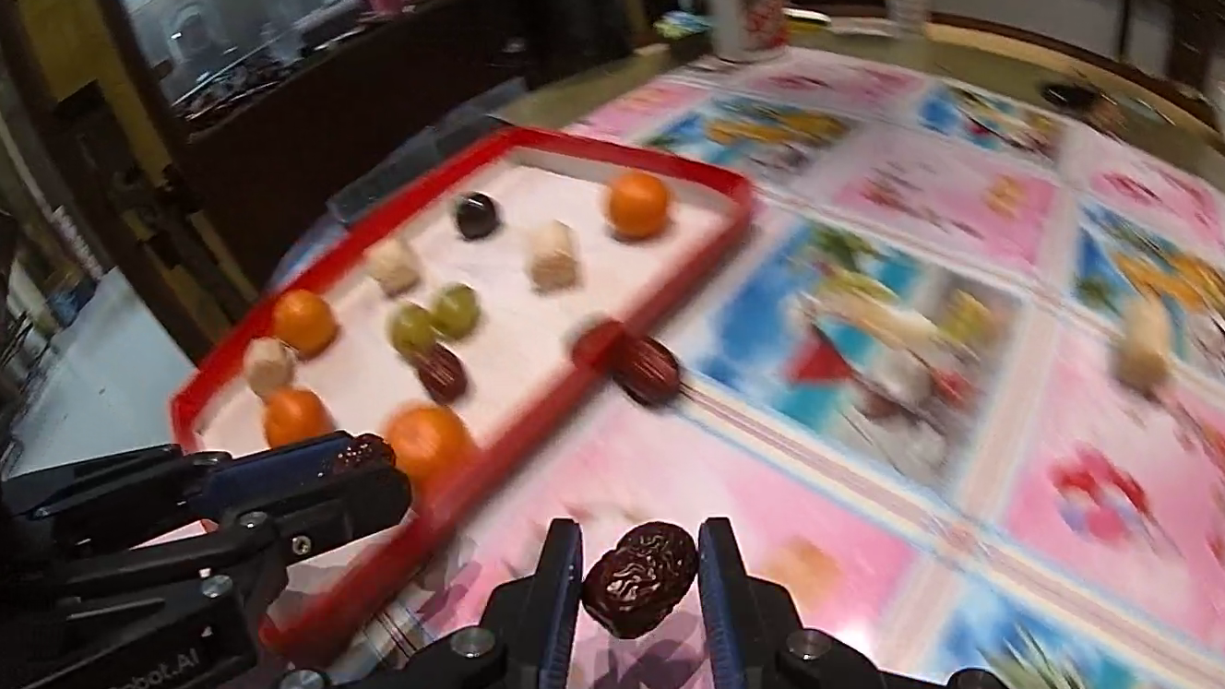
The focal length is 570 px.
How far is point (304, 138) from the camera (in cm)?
102.9
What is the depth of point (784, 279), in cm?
26.1
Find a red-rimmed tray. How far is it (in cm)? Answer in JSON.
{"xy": [537, 355], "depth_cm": 25.1}
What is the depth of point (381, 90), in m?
1.10
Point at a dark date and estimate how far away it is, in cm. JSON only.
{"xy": [629, 592], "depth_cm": 10.8}
